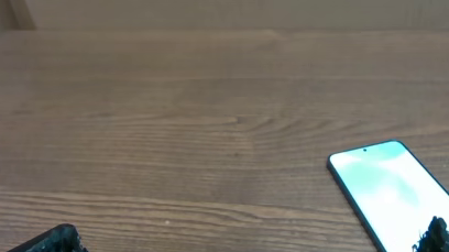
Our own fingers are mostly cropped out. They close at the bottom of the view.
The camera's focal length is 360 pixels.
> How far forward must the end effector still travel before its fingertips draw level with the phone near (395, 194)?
~0.159 m
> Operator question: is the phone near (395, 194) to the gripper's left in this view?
No
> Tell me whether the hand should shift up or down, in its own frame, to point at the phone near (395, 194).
Down
